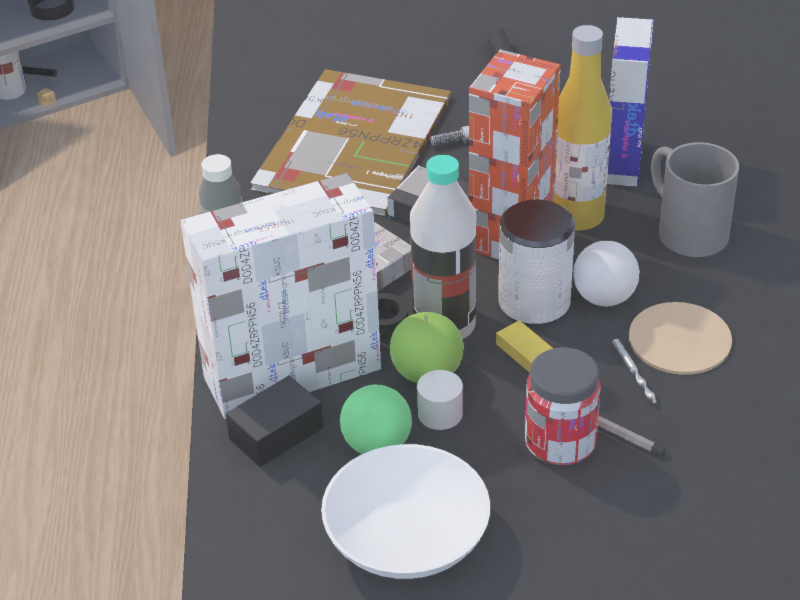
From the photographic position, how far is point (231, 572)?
56.02 inches

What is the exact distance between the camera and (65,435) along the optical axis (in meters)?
2.686

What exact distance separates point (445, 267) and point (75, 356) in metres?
1.406

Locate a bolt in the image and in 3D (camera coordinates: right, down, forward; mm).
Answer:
[451, 137], at (59, -187, 1871)

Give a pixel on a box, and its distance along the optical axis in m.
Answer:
(285, 290), 1.489 m

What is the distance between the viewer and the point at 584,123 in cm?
166.6

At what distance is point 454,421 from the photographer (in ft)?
5.062

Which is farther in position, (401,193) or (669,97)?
(669,97)

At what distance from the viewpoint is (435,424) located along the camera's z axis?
1540mm

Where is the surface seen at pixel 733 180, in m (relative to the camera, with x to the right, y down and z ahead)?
(0.343, -0.123, 1.670)

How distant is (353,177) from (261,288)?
0.377 metres

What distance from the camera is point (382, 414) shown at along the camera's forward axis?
4.846 ft

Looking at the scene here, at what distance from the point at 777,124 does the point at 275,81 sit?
1.979 ft

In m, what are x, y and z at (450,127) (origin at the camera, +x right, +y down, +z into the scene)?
(0.059, -0.202, 1.906)

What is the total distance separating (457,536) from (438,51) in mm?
786

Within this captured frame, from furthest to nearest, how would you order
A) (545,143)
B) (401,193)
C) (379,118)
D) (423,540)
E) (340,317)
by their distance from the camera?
1. (379,118)
2. (401,193)
3. (545,143)
4. (340,317)
5. (423,540)

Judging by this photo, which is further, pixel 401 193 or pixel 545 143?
pixel 401 193

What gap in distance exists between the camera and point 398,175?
5.982 feet

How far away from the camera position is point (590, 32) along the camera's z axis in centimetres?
162.8
